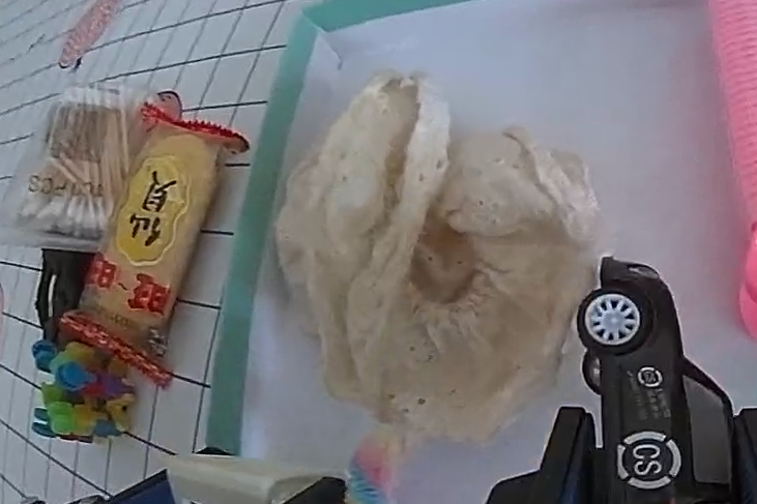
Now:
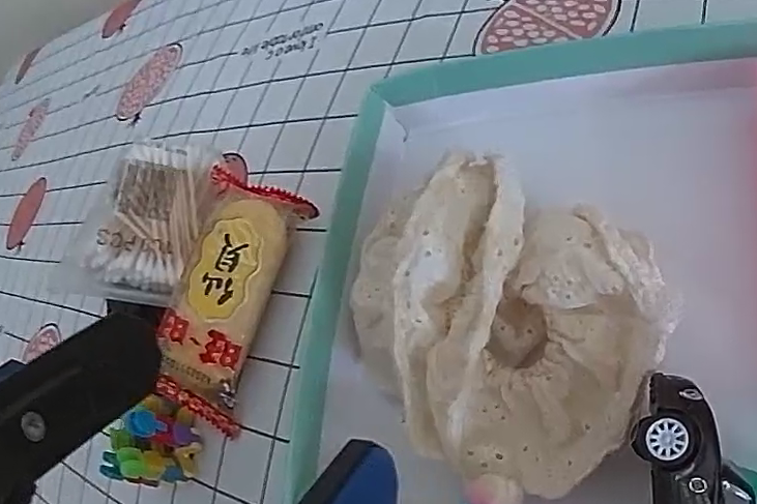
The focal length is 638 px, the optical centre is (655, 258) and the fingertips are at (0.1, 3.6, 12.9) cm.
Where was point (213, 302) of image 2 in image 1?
[141, 244]
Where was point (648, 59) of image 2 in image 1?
out of view
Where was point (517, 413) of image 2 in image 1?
[444, 353]
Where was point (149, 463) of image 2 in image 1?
[80, 417]
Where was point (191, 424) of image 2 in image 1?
[122, 374]
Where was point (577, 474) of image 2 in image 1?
[506, 418]
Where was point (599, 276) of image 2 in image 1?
[526, 199]
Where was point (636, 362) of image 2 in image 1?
[568, 297]
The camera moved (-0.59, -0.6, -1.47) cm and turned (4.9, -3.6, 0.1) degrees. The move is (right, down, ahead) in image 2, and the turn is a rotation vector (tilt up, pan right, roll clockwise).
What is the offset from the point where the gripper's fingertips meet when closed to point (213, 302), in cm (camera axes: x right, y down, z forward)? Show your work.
Same point in image 1: (141, 244)
Lens distortion: too large to triangulate
Depth ≈ 20.4 cm
Right of the camera ≈ -17.2 cm
Down from the camera ≈ 1.7 cm
From the fingertips = (right, down, depth) − fingertips = (-17.2, 1.7, 20.4) − (0.1, 3.6, 12.9) = (-17.3, -1.9, 7.5) cm
Between the fingers? no
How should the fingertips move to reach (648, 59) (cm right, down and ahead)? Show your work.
Same point in image 1: out of view, so can't triangulate
Depth ≈ 21.6 cm
Right of the camera ≈ -0.2 cm
Down from the camera ≈ -7.0 cm
From the fingertips = (right, down, depth) − fingertips = (-0.2, -7.0, 21.6) − (0.1, 3.6, 12.9) = (-0.3, -10.6, 8.7) cm
Between the fingers? no
